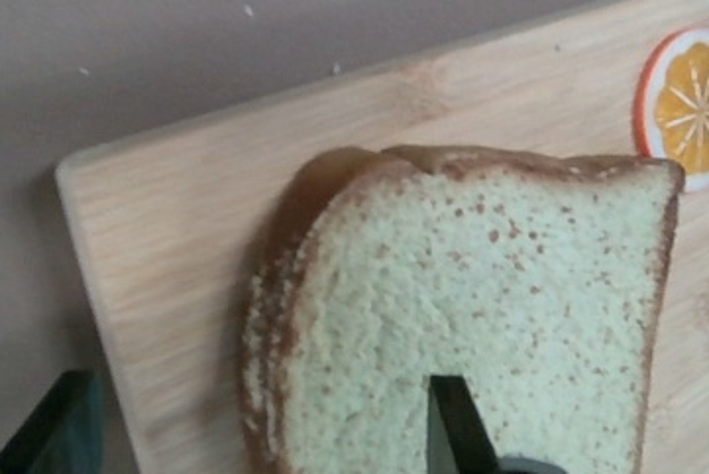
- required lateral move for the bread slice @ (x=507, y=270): right
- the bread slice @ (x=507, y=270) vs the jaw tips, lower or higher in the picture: higher
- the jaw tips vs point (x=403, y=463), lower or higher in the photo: higher
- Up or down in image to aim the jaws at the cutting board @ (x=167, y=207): up
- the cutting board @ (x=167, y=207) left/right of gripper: left
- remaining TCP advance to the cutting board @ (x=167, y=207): 1.1in
